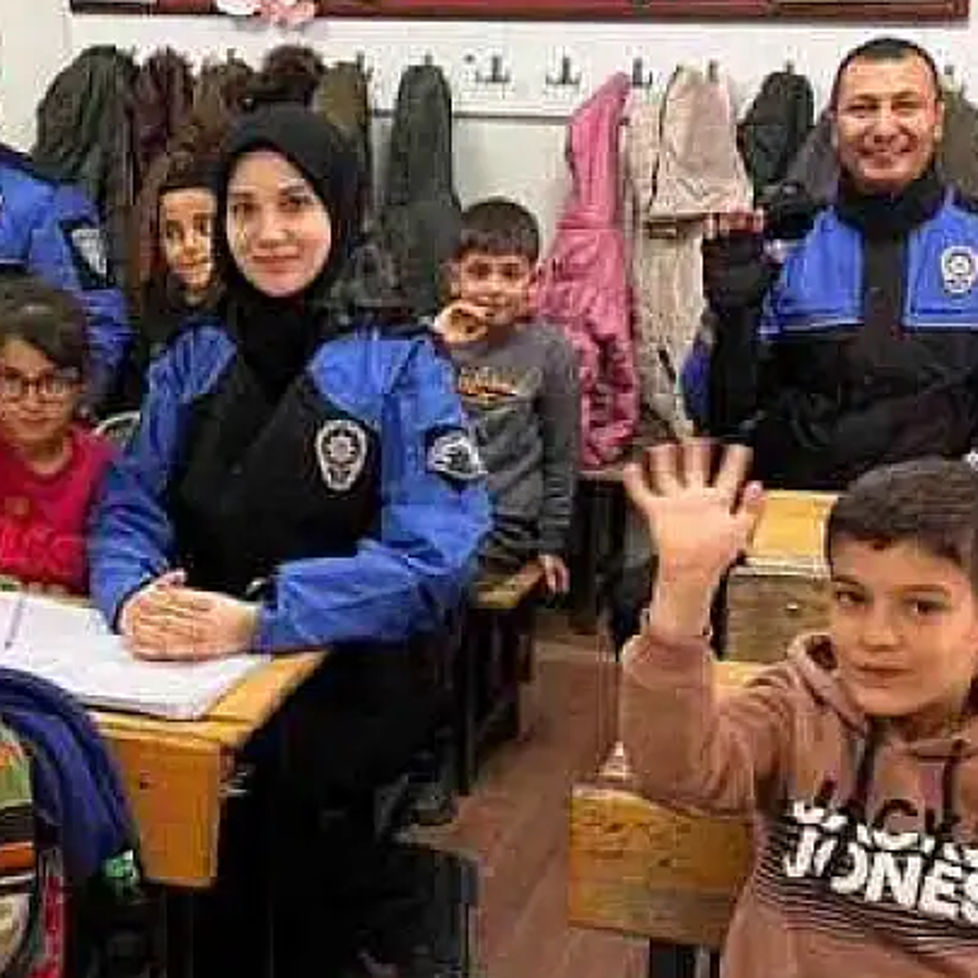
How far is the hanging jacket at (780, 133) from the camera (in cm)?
482.4
